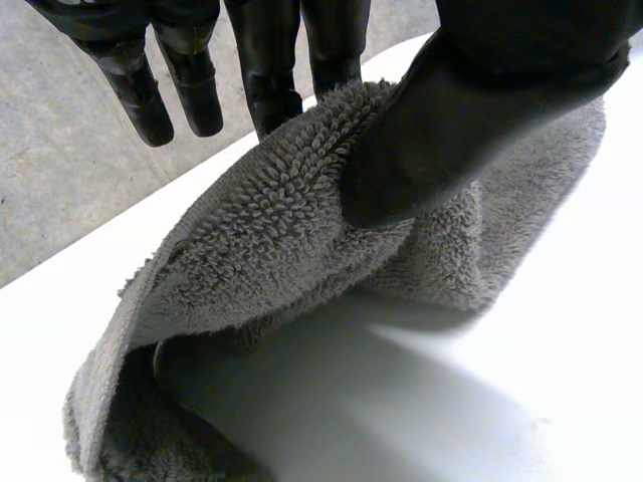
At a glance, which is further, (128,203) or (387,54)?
(387,54)

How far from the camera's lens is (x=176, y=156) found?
0.69m

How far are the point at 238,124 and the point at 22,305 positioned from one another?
45.7cm

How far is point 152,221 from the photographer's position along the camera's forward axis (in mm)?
560

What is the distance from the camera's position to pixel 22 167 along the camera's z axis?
559 millimetres

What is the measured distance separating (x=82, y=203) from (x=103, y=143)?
0.329 ft

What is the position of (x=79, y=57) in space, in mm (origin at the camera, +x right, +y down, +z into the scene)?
(-360, -278, 580)

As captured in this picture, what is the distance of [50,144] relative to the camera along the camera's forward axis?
575 millimetres

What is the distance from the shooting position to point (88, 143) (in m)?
0.60

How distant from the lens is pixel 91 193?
61.6cm

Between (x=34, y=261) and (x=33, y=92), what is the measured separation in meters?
0.24

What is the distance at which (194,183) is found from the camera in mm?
632

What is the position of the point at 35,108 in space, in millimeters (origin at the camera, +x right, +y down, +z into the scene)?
(-410, -194, 558)

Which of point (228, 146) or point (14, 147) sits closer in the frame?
point (14, 147)

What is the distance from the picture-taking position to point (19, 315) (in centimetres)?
46.1

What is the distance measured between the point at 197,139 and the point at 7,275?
0.36 metres

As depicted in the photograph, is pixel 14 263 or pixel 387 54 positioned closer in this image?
pixel 14 263

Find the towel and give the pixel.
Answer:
[272,242]
